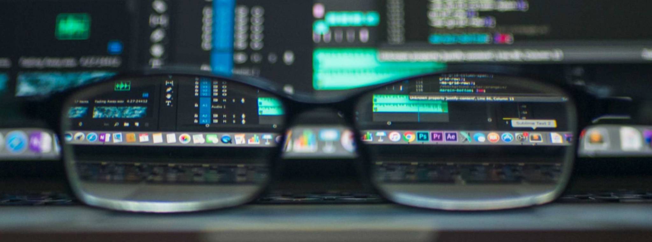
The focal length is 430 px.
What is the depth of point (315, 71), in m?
0.139
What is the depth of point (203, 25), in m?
0.142
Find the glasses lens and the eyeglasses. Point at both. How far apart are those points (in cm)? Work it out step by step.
Glasses lens: at (169, 142), depth ≈ 11.7 cm
Eyeglasses: at (264, 126), depth ≈ 10.9 cm
Gap across the image ≈ 2.7 cm
Depth gap = 11.7 - 10.9 = 0.8 cm
Distance = √(gap across the image² + depth gap²) = √(2.7² + 0.8²) = 2.8 cm
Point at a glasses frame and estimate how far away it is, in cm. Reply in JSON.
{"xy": [291, 112], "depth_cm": 10.1}
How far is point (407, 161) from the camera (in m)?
0.116
